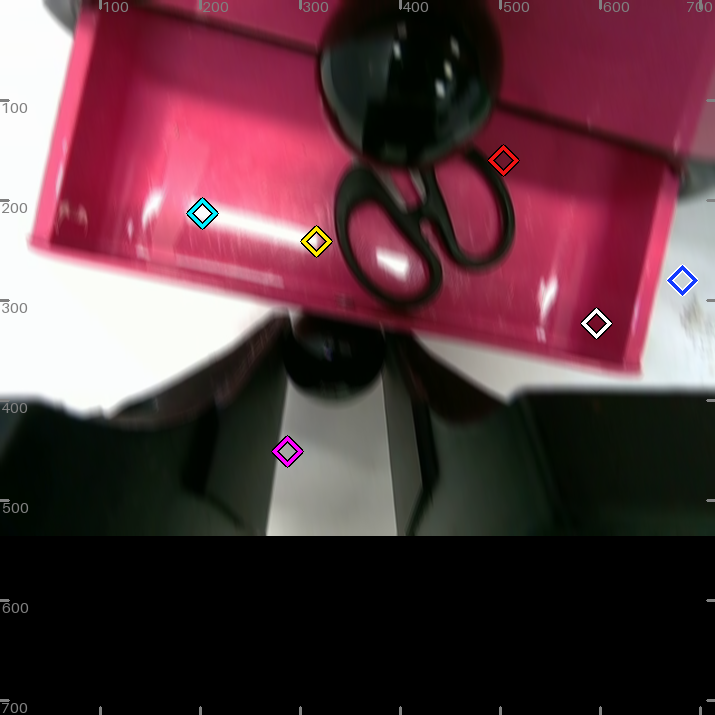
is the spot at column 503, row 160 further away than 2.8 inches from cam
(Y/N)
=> Y
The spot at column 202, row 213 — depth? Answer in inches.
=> Somewhere near 5.8 inches.
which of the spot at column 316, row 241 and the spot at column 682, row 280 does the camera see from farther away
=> The spot at column 682, row 280 is deeper.
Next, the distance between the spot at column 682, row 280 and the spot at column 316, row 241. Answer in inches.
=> About 5.7 inches.
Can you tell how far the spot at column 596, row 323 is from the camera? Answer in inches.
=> Its depth is about 5.9 inches.
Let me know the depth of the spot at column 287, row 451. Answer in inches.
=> About 6.5 inches.
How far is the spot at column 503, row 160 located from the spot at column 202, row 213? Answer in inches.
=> It comes to 4.1 inches.
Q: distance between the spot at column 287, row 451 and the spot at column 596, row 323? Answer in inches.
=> Approximately 4.7 inches.
